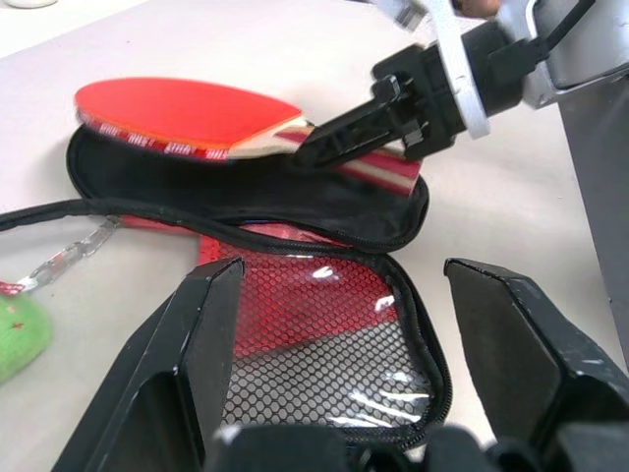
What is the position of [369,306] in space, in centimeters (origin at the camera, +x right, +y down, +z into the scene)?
(3.0, 3.8, 21.5)

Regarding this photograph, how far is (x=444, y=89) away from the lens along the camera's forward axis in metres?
0.20

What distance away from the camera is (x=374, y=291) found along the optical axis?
0.727 ft

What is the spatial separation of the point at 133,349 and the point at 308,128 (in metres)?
0.23

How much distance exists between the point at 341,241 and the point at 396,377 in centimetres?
8.2

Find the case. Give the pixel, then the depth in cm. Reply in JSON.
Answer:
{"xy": [324, 296], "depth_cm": 21.4}

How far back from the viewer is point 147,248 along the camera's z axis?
23.4 centimetres

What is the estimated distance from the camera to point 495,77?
0.18m

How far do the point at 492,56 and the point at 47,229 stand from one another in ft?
0.88

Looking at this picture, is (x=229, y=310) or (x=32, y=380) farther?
(x=32, y=380)

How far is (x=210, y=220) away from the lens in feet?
0.76

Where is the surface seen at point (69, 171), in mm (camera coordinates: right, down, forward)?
(-171, -46, 267)

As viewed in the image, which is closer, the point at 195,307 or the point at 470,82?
the point at 195,307

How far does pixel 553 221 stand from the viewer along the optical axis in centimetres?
28.4

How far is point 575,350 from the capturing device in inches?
2.42

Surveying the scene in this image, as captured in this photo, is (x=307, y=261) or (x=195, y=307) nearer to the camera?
(x=195, y=307)

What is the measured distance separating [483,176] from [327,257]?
0.17 meters

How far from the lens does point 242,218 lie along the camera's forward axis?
238 millimetres
